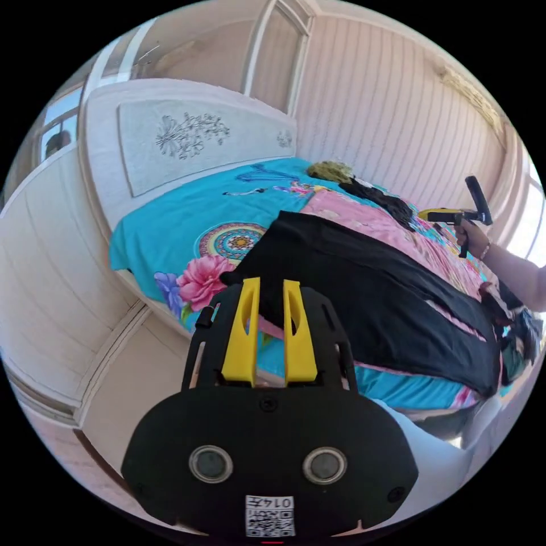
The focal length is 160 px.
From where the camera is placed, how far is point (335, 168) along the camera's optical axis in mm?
1030

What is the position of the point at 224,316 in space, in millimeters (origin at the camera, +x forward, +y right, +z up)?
(86, -28, -21)

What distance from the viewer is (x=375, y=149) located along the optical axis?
3.848 feet

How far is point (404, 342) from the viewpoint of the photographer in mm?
225

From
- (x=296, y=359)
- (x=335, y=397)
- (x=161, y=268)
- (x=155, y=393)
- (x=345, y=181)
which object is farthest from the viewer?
(x=345, y=181)

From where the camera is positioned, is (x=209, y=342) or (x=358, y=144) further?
(x=358, y=144)

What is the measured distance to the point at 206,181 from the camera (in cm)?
58.3

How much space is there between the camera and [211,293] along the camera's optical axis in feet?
0.905

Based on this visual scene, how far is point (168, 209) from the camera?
40.8 centimetres

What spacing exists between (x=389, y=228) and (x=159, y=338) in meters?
1.220

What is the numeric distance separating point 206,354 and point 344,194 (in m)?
0.961

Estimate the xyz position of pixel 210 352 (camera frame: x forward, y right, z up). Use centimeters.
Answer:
(6.7, -3.0, -3.5)

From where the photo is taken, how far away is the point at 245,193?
0.579 metres

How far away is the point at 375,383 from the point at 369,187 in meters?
1.258

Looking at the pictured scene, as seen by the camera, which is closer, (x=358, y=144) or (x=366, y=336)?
(x=366, y=336)

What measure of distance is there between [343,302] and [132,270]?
474 mm

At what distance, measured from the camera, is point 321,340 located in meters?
0.075

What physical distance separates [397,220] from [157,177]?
3.623 feet

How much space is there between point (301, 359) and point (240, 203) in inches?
21.31

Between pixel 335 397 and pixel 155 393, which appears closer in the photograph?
pixel 335 397

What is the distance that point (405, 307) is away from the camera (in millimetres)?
266

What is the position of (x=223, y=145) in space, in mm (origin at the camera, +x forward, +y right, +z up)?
(611, -249, 660)

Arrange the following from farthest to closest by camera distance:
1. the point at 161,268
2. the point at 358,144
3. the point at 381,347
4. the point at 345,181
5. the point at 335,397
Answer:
1. the point at 358,144
2. the point at 345,181
3. the point at 161,268
4. the point at 381,347
5. the point at 335,397
